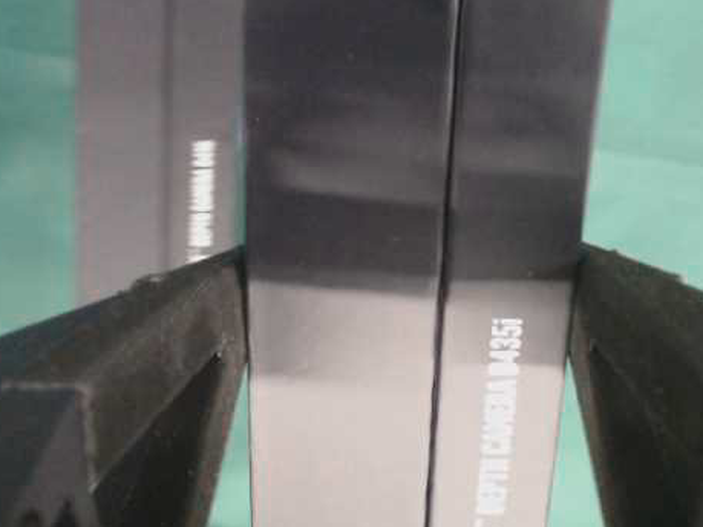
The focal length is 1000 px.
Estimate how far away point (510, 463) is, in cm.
16.0
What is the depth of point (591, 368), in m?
0.144
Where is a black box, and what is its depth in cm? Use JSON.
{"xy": [420, 153], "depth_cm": 14.4}
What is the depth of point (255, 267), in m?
0.150
